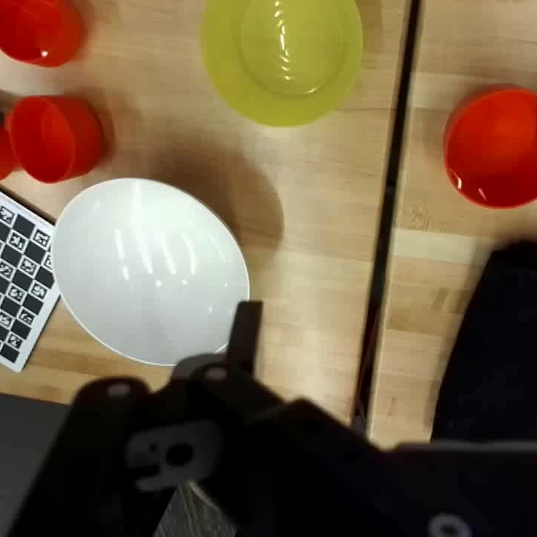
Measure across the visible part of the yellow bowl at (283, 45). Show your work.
Actual span ≈ 11.8 cm
Opposite edges: (204, 63), (360, 63)
Span in pixels = 360 − 204 = 156 px
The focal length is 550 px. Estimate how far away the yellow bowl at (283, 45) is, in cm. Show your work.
Distance from the camera = focal length × actual span / span in pixels = 550 × 11.8 / 156 = 41.6 cm
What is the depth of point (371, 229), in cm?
49.1
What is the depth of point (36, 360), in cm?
61.1
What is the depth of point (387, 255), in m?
0.510
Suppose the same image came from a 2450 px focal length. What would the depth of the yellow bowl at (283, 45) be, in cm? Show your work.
Distance from the camera = focal length × actual span / span in pixels = 2450 × 11.8 / 156 = 185.3 cm
